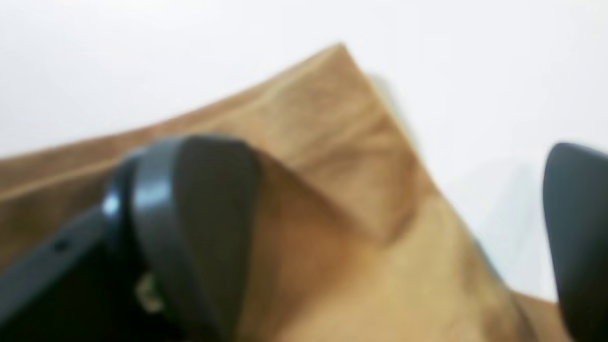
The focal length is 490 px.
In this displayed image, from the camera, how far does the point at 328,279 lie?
101mm

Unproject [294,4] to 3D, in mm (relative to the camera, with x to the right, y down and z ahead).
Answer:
(-1, -37, 116)

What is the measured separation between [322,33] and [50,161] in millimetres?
68

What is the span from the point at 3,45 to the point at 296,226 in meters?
0.08

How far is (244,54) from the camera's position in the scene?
0.392ft

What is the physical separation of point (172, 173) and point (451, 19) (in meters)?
0.07

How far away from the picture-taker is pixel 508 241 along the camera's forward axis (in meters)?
0.11

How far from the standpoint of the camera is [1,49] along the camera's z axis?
128 millimetres

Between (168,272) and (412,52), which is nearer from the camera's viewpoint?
(168,272)

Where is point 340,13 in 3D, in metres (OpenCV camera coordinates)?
(0.009, -0.036, 0.115)

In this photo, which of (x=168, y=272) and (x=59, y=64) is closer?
(x=168, y=272)

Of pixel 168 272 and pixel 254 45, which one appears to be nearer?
pixel 168 272

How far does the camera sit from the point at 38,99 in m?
0.13

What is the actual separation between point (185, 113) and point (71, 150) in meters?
0.03

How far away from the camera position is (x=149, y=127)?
125mm

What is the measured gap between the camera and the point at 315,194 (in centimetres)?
10.2

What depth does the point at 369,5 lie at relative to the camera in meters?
0.11

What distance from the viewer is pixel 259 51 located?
0.12m

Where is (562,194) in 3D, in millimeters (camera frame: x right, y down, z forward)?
(47, 4, 83)

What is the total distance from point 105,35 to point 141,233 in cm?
6.7

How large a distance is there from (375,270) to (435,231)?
0.050 ft
